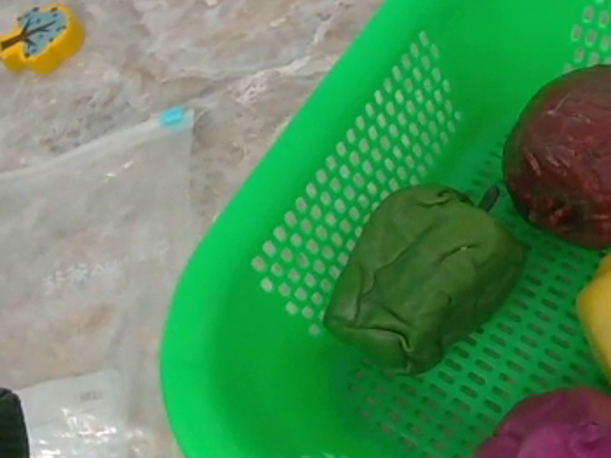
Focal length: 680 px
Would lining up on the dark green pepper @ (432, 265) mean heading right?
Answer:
yes
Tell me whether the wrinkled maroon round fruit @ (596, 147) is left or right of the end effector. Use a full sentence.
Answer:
The lateral correction needed for the wrinkled maroon round fruit @ (596, 147) is to the right.
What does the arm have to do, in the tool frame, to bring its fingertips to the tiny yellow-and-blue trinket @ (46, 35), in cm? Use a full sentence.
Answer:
Move 20.3 cm to the left, 4.1 cm down and 37.5 cm forward.
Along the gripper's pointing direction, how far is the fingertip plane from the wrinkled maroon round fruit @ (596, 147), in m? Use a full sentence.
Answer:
To be level with the wrinkled maroon round fruit @ (596, 147), the gripper must still advance 0.178 m.
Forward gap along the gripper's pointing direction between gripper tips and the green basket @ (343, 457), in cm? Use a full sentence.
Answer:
The fingertips would draw level with the green basket @ (343, 457) after a forward move of 13.4 cm.
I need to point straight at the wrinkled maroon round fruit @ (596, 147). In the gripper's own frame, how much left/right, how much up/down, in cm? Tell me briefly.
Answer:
It's 9.7 cm to the right and 3.5 cm down.
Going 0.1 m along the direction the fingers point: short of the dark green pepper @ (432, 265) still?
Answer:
yes
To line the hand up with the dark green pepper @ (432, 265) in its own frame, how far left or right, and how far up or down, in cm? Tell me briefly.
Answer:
It's 3.2 cm to the right and 7.6 cm down.
